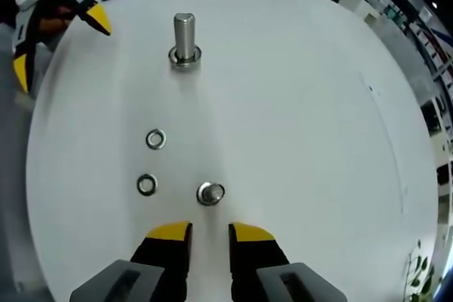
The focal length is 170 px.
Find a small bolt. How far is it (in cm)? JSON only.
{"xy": [211, 193], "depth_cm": 14.6}
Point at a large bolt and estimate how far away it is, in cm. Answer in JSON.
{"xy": [185, 36], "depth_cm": 13.9}
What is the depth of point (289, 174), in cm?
15.3
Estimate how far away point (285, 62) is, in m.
0.199
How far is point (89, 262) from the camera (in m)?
0.118
